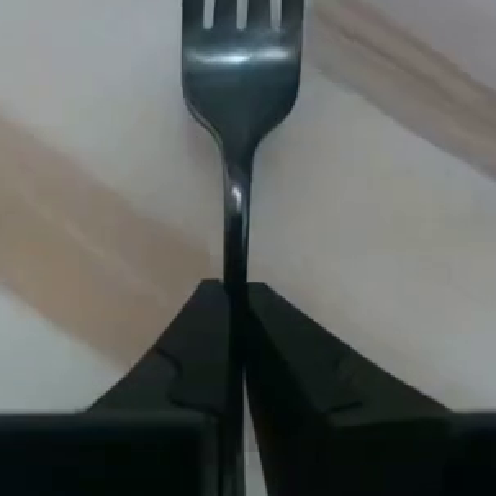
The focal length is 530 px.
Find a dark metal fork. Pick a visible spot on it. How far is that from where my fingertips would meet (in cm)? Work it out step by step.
Where the fingertips would meet: pixel (236, 300), depth ≈ 10.9 cm
Dark metal fork: pixel (239, 59), depth ≈ 10.6 cm
Ahead = object depth − fingertip depth = 10.6 − 10.9 = -0.3 cm
Right of the fingertips ≈ 0.1 cm
Down from the fingertips ≈ -4.9 cm
Total distance = √(ahead² + right² + down²) = √((-0.3)² + 0.1² + (-4.9)²) = 4.9 cm
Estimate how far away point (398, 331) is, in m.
0.13
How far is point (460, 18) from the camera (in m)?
0.13
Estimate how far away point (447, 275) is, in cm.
13.1
